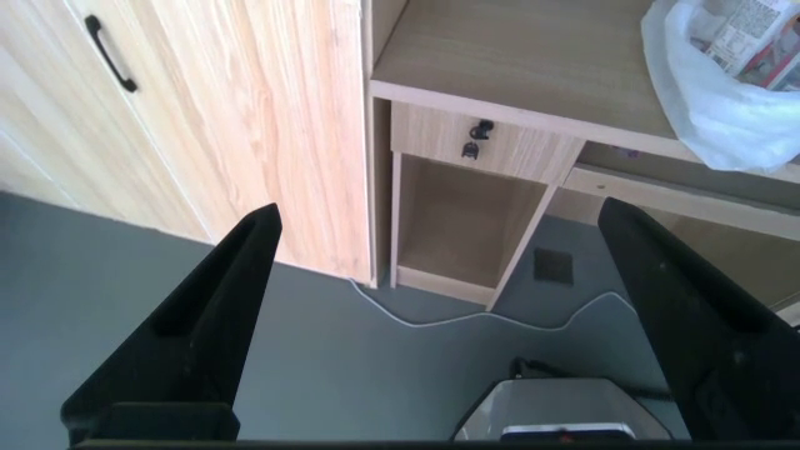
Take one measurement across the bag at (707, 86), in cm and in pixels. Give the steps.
Actual size ≈ 24.1 cm
Edges: (641, 26), (788, 161)
Size in pixels = √((788 − 641)² + (161 − 26)²) = 200 px
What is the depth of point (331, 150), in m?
0.599
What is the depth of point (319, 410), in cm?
82.3
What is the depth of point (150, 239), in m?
1.036
